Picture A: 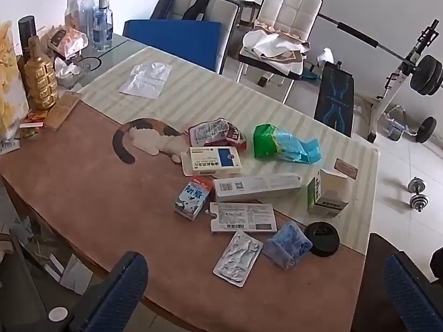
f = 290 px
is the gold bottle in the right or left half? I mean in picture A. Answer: left
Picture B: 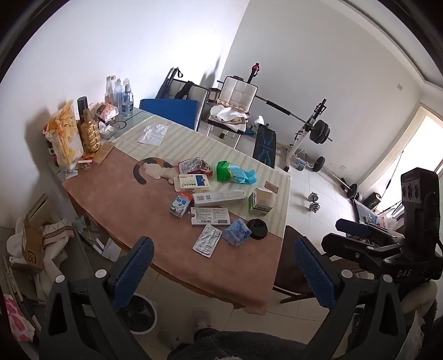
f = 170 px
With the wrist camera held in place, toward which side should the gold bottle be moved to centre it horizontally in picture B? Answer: right
